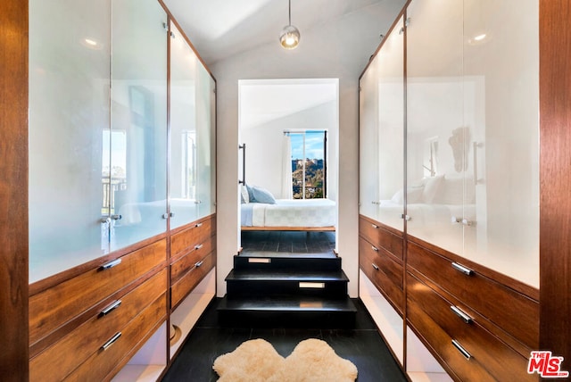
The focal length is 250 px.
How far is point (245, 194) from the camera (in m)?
4.170
